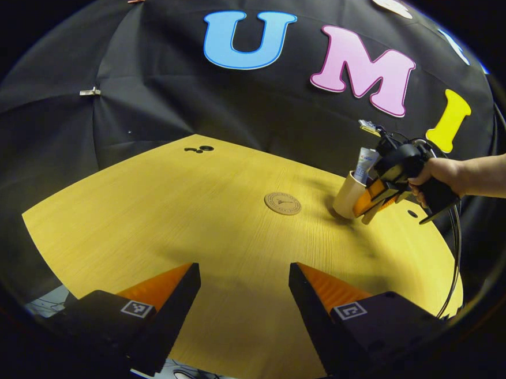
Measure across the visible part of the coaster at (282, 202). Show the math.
Real size ≈ 8.8 cm
Edge pixels: (264, 198), (300, 208)
Size in the image = sqrt((300 - 264)^2 + (208 - 198)^2) = 37 px
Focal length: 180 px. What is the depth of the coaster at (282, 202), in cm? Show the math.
Distance = focal length * real size / size in the image = 180 * 8.8 / 37 = 42.8 cm
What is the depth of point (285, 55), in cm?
44.6
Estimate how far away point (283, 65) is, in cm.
47.0
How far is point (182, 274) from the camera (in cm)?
12.2
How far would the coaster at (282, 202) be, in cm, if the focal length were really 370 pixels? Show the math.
Distance = focal length * real size / size in the image = 370 * 8.8 / 37 = 88.0 cm
